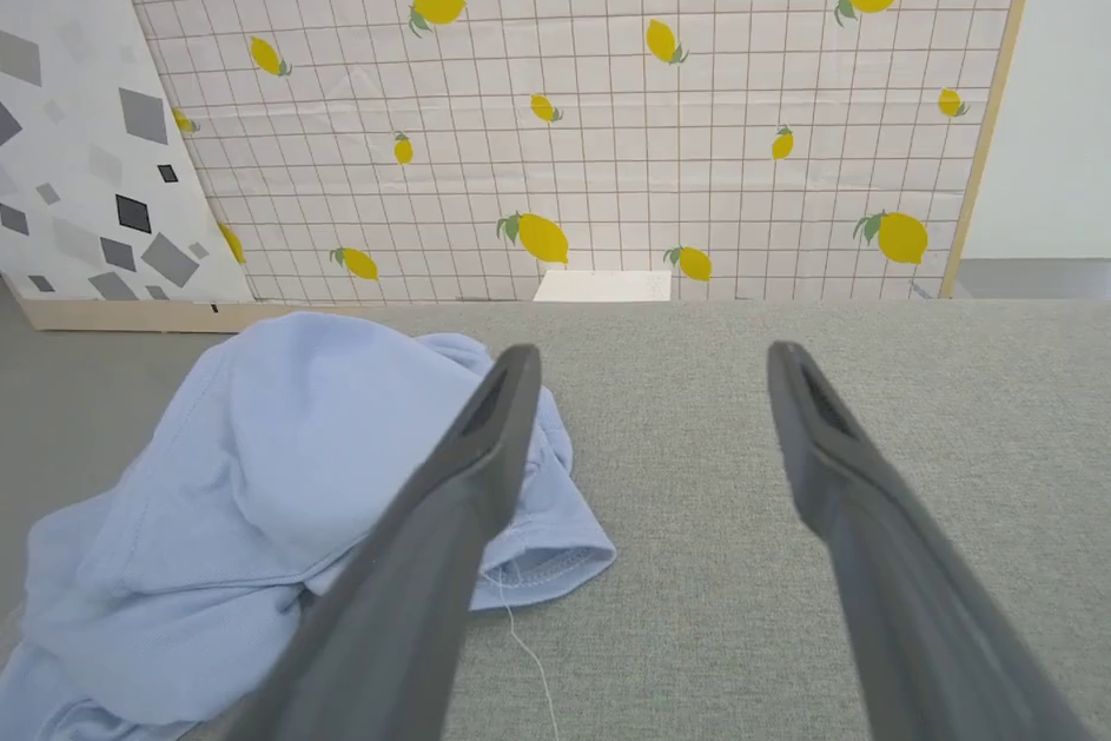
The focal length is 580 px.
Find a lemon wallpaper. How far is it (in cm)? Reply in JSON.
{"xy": [473, 121], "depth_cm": 88.8}
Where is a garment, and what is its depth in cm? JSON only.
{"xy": [174, 563], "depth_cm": 22.6}
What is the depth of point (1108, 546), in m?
0.243
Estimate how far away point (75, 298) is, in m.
1.140
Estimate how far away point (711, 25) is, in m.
0.792
